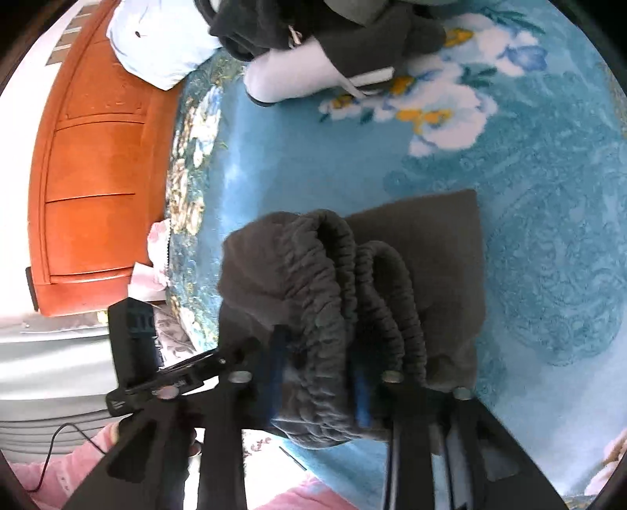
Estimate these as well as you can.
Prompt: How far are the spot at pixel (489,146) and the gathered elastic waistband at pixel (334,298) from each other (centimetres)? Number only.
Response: 13.8

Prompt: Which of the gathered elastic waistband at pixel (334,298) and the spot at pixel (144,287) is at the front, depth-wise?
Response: gathered elastic waistband at pixel (334,298)

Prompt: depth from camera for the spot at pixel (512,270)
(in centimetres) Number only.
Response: 10.9

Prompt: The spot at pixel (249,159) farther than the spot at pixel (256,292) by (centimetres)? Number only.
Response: 17.2

